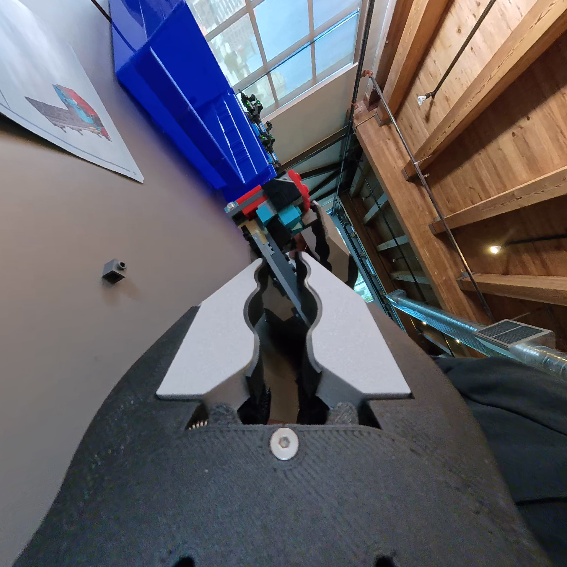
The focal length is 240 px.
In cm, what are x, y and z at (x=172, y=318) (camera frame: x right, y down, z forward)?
(-7.9, 2.5, 17.0)

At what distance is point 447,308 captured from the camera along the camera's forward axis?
4746 millimetres

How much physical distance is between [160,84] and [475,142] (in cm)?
432.7

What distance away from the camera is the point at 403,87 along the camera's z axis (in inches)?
151.63

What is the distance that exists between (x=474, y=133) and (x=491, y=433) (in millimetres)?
4274

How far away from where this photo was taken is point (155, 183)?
9.30 inches

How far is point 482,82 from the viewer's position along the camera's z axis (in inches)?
94.34

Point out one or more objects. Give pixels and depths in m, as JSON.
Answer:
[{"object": "lego build", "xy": [270, 211], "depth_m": 0.131}, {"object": "blue bin", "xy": [184, 101], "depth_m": 0.282}, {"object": "printed instruction sheet", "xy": [61, 101], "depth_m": 0.165}, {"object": "loose small grey brick", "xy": [114, 270], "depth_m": 0.132}]

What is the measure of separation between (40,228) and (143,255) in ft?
0.20

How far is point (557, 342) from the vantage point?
3.32 metres

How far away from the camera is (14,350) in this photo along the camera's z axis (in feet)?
0.28

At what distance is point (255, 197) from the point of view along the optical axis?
0.13 m

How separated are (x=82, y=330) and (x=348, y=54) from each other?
5.11 meters

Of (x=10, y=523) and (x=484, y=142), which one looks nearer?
(x=10, y=523)

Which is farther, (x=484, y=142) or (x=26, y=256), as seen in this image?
(x=484, y=142)

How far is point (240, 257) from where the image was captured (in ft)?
1.26

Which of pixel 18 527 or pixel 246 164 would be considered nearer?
pixel 18 527

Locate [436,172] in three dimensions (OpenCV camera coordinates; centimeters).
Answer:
(272.2, -197.9, 424.6)
